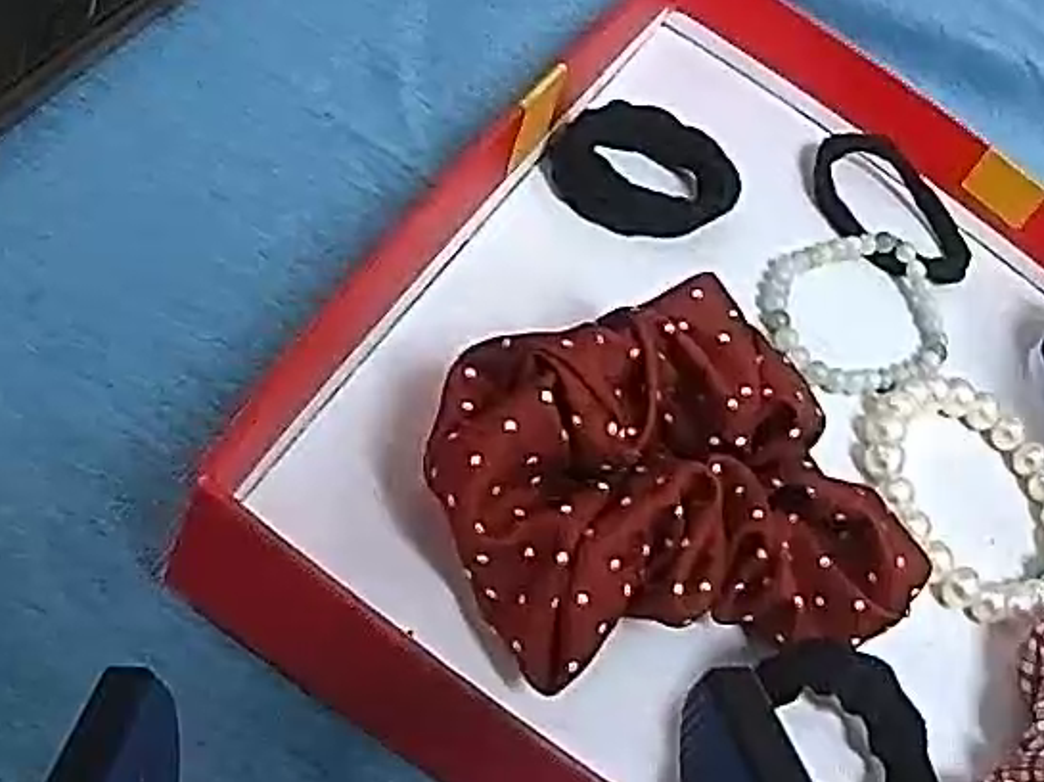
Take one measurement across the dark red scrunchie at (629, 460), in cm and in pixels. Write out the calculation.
True size ≈ 5.6 cm
Opposite edges: (610, 312), (706, 618)
Size in pixels = √((706 − 610)² + (618 − 312)²) = 321 px
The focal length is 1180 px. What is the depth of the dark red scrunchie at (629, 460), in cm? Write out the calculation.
Distance = focal length × true size ÷ size in pixels = 1180 × 5.6 ÷ 321 = 20.6 cm
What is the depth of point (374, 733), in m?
0.189
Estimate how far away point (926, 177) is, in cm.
35.0
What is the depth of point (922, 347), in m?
0.295
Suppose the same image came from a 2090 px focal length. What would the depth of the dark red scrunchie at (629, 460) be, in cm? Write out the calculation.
Distance = focal length × true size ÷ size in pixels = 2090 × 5.6 ÷ 321 = 36.5 cm
